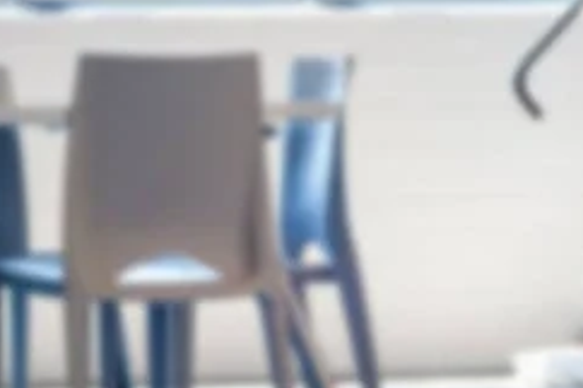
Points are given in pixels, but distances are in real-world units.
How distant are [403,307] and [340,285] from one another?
3.91m

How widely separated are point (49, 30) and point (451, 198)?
4.51ft

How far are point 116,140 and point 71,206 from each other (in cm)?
14

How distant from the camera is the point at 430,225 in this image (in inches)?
425

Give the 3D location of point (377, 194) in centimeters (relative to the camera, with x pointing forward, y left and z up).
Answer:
(1079, -27, 0)

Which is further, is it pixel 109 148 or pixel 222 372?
pixel 222 372

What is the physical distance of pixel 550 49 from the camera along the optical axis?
10.8 metres

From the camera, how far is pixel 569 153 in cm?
1088

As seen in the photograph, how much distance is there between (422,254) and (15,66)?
4.61ft

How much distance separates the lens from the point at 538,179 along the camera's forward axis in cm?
1086

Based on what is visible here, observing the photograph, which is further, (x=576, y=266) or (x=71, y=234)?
(x=576, y=266)

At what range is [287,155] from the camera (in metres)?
7.29

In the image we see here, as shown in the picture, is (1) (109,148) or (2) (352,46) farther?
(2) (352,46)

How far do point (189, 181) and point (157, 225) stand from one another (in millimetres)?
97

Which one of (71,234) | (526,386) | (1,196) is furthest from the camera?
(526,386)

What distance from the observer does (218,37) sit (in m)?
10.7

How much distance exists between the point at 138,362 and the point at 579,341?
1409 mm

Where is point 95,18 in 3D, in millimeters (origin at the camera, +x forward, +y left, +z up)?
(10581, 603, 540)

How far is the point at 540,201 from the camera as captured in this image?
10864mm

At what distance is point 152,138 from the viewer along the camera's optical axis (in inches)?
241

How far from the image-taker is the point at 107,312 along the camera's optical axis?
737 centimetres

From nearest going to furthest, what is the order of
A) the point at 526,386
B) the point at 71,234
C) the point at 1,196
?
the point at 71,234
the point at 1,196
the point at 526,386

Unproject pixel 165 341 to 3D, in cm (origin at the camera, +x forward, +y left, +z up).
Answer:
(679, 25, -29)
